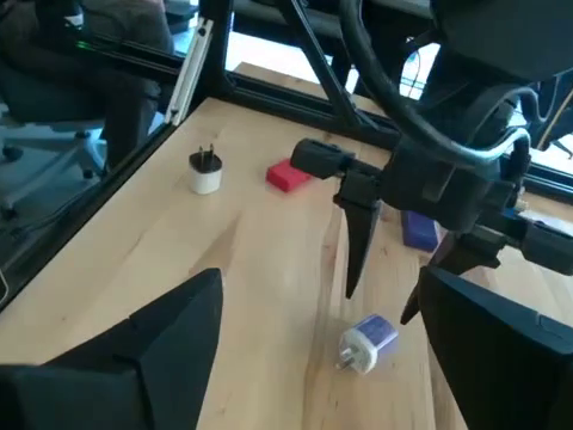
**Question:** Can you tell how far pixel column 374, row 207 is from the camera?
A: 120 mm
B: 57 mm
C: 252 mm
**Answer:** C

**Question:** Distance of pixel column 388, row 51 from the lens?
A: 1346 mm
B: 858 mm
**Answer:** B

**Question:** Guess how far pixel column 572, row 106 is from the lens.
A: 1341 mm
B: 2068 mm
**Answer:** B

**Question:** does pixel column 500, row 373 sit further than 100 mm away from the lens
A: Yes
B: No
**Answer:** B

